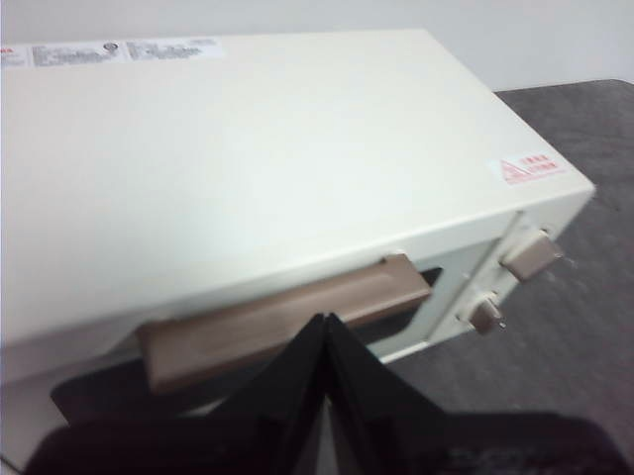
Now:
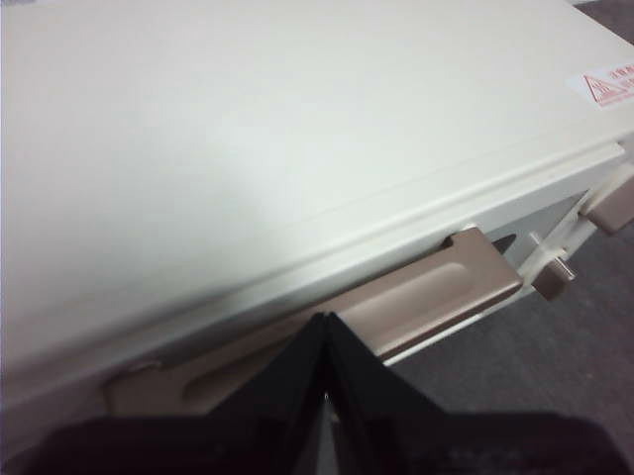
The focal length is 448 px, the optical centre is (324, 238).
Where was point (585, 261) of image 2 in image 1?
[523, 310]
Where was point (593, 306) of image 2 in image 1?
[526, 347]
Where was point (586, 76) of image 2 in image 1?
[502, 161]
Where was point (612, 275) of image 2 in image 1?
[545, 323]
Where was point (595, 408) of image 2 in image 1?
hidden
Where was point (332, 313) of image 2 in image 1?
on the gripper
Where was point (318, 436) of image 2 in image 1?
on the gripper
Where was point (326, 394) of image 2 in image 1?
on the gripper
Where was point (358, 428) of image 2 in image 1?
on the gripper
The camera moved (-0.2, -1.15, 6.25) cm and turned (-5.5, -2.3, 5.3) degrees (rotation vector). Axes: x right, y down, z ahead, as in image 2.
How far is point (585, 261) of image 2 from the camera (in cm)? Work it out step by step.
In image 1: (523, 310)
Lens distortion: small
With the camera's turn undone = (523, 310) rotated by (5.5, 2.3, -5.3) degrees = (547, 248)
Disparity in x = 547 - 585 = -38 px
Pixels from centre = 547 - 324 = 223 px
Depth = (focal length × move right - pixels from centre × move ahead) / disparity = (448 × (-0.2) - 223 × 6.25) / (-38) = (-89.6 - 1393.75) / (-38) = -1483.35 / (-38) = 39.0 cm
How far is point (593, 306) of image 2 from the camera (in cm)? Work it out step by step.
In image 1: (526, 347)
Lens distortion: small
With the camera's turn undone = (526, 347) rotated by (5.5, 2.3, -5.3) degrees = (552, 284)
Disparity in x = 552 - 593 = -41 px
Pixels from centre = 552 - 324 = 228 px
Depth = (focal length × move right - pixels from centre × move ahead) / disparity = (448 × (-0.2) - 228 × 6.25) / (-41) = (-89.6 - 1425) / (-41) = -1514.6 / (-41) = 36.9 cm
